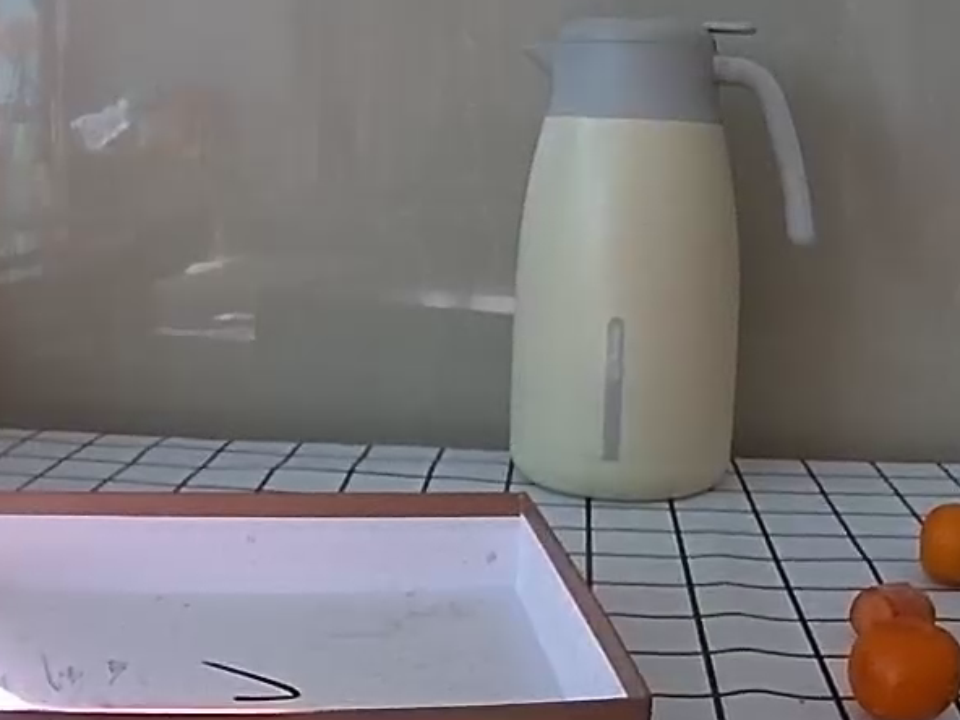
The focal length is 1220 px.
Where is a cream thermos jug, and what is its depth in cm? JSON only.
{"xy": [621, 338], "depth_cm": 66.7}
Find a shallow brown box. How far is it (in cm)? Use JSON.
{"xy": [287, 673], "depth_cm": 45.0}
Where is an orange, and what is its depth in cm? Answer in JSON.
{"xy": [910, 667], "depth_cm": 40.9}
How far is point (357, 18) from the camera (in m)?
0.780
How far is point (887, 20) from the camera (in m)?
0.755
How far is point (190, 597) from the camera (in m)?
0.515
